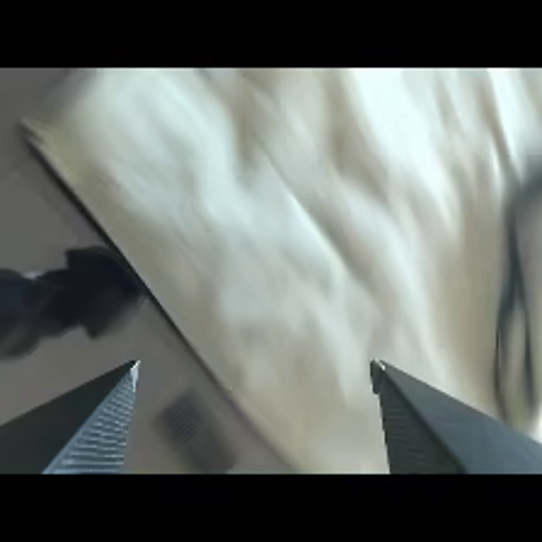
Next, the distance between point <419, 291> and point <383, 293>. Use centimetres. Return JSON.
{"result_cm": 2.4}
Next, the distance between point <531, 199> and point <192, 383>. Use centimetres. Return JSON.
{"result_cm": 22.3}
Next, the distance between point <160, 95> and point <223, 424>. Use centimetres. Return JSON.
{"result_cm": 14.2}
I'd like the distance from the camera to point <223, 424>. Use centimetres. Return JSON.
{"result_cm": 25.9}
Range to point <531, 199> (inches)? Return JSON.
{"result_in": 13.1}
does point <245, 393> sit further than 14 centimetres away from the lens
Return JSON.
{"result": true}
